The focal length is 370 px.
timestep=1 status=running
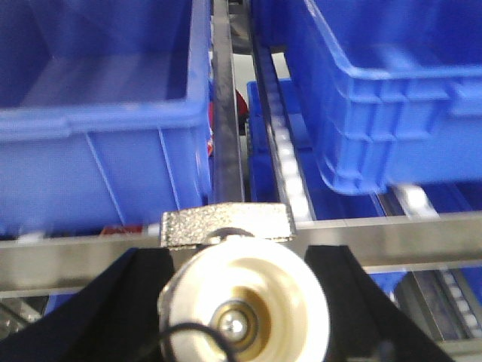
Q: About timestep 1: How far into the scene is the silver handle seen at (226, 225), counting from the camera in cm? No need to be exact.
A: approx. 13 cm
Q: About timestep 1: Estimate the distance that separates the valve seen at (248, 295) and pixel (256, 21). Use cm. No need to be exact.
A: approx. 76 cm
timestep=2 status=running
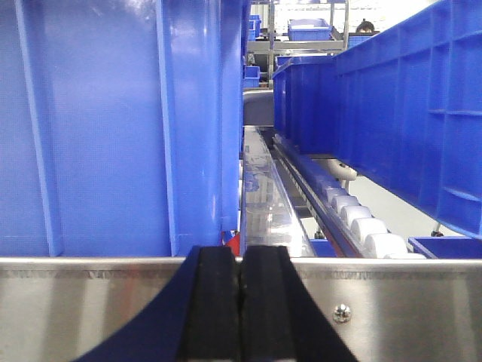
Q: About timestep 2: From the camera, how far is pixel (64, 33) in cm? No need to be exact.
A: approx. 20 cm
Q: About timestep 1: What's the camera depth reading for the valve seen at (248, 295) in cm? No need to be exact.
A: approx. 10 cm
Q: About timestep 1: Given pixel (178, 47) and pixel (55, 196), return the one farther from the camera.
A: pixel (178, 47)
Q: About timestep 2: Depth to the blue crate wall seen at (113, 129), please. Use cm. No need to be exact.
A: approx. 21 cm
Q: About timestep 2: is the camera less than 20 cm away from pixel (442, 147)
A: no
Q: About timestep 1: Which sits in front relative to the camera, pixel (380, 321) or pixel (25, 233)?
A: pixel (380, 321)
